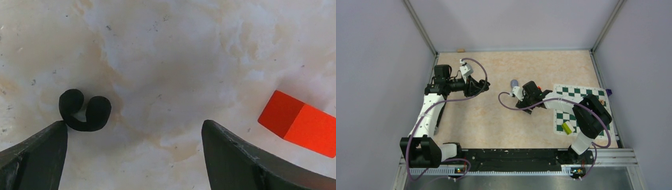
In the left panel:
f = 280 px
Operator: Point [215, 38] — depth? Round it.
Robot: 16 centimeters.
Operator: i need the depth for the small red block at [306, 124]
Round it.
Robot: 17 centimeters.
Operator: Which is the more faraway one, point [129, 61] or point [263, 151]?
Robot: Point [129, 61].
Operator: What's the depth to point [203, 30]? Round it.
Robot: 15 centimeters.
